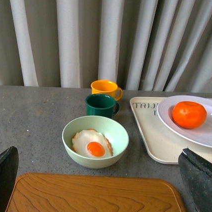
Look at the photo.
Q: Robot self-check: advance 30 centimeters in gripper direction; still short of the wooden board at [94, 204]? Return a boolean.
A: false
